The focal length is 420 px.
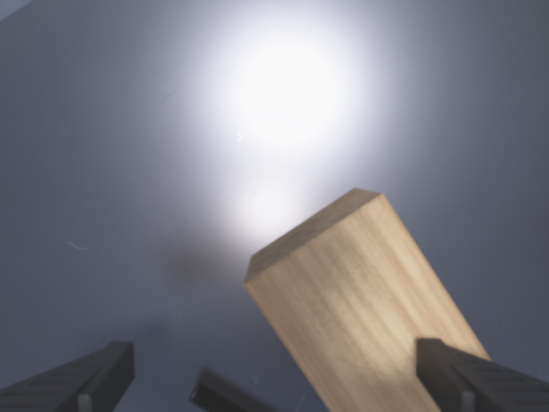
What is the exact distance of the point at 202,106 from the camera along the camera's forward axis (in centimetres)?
14.6

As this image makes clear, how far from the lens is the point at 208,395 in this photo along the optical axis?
0.147 m

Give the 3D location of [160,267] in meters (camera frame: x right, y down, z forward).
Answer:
(-0.041, 0.022, 0.151)

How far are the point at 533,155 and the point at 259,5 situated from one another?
0.109 metres

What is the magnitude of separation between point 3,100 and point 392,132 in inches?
5.42

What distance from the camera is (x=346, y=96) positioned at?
0.146 metres

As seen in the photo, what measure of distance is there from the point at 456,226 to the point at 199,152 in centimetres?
9.5

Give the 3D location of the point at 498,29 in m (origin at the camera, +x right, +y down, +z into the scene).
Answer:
(0.077, -0.060, 0.144)

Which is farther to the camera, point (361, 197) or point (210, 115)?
point (210, 115)

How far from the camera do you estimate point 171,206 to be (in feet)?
0.488

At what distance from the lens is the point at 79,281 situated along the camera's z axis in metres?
0.151

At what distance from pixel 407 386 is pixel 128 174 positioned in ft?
0.367

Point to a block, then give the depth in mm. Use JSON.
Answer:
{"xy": [357, 305], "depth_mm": 111}

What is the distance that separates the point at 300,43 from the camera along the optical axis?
0.144 m

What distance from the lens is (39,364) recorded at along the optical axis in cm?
15.4

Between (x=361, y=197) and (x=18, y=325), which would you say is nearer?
(x=361, y=197)

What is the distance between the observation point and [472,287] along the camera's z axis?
0.496 feet
